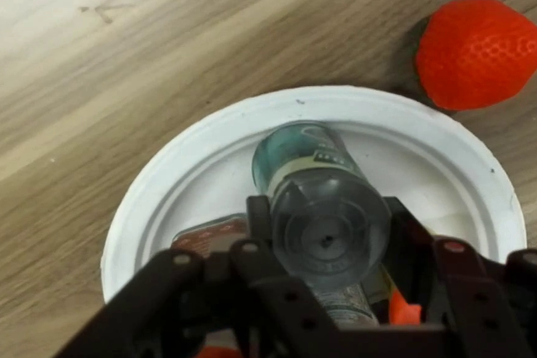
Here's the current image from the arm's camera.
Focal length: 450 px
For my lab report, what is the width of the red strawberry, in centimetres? 4.4 cm.
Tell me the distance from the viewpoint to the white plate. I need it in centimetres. 21.7 cm.
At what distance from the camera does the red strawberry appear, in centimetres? 16.9 cm.
